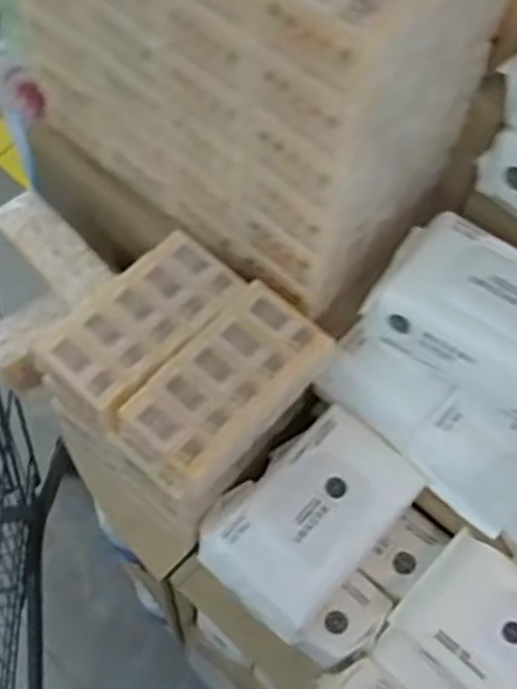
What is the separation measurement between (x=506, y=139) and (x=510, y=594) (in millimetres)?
368

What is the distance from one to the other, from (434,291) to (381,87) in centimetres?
18.8

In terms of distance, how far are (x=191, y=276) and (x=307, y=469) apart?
197 mm

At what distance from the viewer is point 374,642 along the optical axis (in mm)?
710

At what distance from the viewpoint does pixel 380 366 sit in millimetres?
717

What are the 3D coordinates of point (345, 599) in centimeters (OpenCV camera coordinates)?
(8.0, 23.6, 71.6)

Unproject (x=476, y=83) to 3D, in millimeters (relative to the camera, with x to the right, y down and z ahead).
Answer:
(168, -201, 646)

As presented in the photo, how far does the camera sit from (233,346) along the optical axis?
654mm

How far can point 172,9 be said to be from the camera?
1.846ft

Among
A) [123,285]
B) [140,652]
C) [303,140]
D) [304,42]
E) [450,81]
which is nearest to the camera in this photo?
[304,42]

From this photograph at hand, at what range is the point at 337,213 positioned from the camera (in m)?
0.60

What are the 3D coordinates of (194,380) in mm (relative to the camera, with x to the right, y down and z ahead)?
(-53, 30, 635)

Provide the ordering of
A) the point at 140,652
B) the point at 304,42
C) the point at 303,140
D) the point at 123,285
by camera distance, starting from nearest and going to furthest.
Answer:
the point at 304,42 < the point at 303,140 < the point at 123,285 < the point at 140,652

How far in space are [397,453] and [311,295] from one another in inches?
6.37

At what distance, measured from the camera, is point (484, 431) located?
0.69 m

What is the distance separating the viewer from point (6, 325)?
2.759 feet

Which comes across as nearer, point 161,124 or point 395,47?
point 395,47

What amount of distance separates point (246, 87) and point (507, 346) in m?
0.28

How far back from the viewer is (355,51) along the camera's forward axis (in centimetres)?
48.1

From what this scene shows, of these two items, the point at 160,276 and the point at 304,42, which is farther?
the point at 160,276

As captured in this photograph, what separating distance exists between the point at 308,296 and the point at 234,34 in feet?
0.78

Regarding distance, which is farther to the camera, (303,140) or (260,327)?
(260,327)

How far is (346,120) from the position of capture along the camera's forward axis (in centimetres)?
51.9
